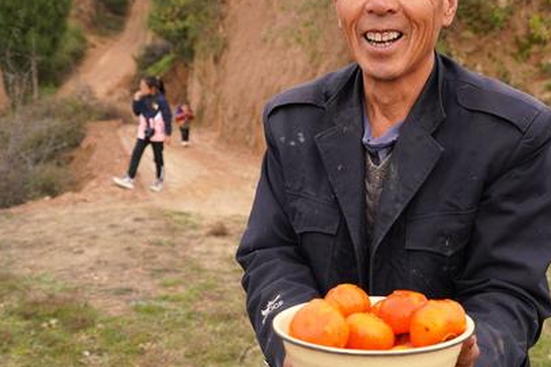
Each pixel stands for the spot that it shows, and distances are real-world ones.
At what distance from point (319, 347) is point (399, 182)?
1.85ft

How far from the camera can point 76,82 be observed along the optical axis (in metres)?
20.3

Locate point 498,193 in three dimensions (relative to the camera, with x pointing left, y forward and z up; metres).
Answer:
(-0.54, 1.52, -0.03)

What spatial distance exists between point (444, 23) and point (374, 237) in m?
0.64

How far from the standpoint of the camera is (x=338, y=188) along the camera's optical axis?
5.49 ft

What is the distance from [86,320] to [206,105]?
12.2m

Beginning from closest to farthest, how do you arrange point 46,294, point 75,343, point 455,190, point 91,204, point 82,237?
point 455,190, point 75,343, point 46,294, point 82,237, point 91,204

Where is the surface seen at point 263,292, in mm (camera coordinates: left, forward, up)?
(29, 1630, -274)

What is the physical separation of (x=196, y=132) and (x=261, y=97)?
2.89 m

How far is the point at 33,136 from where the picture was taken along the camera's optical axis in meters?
11.5

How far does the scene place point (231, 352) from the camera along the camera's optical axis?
14.9ft

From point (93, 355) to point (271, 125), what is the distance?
10.4 feet

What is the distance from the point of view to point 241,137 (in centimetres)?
1434

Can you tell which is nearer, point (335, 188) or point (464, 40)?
point (335, 188)

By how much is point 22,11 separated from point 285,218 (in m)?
19.5

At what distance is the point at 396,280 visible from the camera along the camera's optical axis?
5.34 ft

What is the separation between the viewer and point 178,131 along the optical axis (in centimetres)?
1618

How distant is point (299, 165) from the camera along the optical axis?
1781 millimetres

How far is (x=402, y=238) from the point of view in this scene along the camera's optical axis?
1611 millimetres

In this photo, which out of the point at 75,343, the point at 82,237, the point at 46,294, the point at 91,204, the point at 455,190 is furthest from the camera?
the point at 91,204

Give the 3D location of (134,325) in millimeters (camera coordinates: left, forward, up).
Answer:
(1042, 4946, -1055)

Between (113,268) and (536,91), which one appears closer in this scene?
(113,268)

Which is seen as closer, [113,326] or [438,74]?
[438,74]
